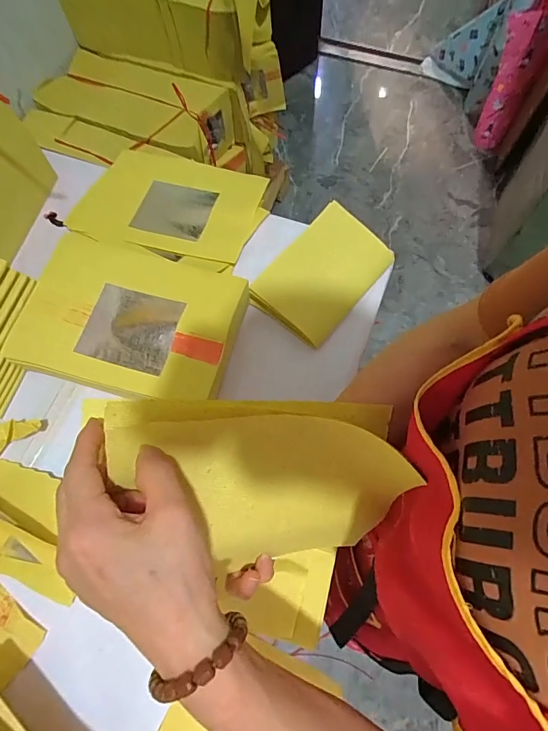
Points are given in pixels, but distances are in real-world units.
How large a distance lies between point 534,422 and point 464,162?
6.561 ft

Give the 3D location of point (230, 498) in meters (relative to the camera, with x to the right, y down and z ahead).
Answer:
(-0.031, 0.094, 0.285)

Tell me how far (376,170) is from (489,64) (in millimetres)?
645

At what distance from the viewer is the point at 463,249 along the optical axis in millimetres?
1626

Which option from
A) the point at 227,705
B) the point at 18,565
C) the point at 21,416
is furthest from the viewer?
the point at 21,416

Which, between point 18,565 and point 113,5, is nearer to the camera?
point 18,565

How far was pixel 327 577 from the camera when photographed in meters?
0.403

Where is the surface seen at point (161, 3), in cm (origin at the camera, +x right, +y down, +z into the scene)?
(-26.2, -84.4, 93.8)

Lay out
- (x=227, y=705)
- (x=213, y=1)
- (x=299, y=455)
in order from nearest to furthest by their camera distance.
(x=227, y=705) → (x=299, y=455) → (x=213, y=1)

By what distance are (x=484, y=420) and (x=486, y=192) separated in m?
1.903

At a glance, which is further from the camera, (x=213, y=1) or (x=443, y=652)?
(x=213, y=1)

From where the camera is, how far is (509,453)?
18.9cm

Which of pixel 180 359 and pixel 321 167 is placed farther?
pixel 321 167

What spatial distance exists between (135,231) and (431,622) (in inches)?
20.82

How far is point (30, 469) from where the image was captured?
1.459ft

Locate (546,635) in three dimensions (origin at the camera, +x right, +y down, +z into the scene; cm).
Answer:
(10.2, 10.1, 15.1)

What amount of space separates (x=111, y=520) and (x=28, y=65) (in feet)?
4.371

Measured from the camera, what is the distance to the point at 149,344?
0.443 m

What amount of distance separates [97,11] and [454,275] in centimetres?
137.9

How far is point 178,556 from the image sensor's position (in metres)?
0.190

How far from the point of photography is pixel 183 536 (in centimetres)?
19.5

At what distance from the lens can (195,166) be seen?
1.972 feet

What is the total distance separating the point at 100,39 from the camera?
3.545 feet
